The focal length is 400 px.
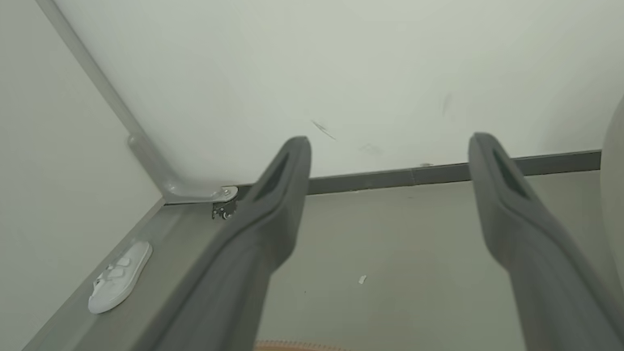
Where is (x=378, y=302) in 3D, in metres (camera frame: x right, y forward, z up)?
(0.106, 0.650, -0.199)

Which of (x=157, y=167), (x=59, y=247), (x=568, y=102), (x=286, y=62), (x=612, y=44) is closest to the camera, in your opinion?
(x=612, y=44)

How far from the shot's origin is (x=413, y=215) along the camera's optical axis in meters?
0.758

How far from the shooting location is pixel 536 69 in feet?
1.875

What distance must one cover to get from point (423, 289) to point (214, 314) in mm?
611

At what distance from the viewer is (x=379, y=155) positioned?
2.599 ft

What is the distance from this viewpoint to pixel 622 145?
0.356 m

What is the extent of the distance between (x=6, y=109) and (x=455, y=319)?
0.811 metres

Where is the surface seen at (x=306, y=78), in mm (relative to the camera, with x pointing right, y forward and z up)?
(-10, 726, 178)

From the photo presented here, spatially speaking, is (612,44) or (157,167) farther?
(157,167)

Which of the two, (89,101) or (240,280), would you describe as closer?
(240,280)

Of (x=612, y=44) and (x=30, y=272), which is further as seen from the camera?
(x=30, y=272)

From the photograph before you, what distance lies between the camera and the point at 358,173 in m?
0.846

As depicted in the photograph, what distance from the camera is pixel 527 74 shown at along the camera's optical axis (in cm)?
58.2

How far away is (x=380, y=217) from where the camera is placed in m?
0.785

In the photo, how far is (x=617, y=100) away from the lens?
0.559 m

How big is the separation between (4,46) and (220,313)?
0.881m

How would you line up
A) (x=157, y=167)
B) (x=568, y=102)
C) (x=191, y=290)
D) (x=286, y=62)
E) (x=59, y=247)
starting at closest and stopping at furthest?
(x=191, y=290)
(x=568, y=102)
(x=286, y=62)
(x=59, y=247)
(x=157, y=167)

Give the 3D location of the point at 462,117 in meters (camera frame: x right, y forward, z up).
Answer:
(0.264, 0.673, 0.101)

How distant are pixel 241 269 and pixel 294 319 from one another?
0.652 m

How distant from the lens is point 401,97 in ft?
2.251

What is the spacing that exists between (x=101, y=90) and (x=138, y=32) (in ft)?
0.575

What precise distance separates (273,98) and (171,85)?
0.222 m
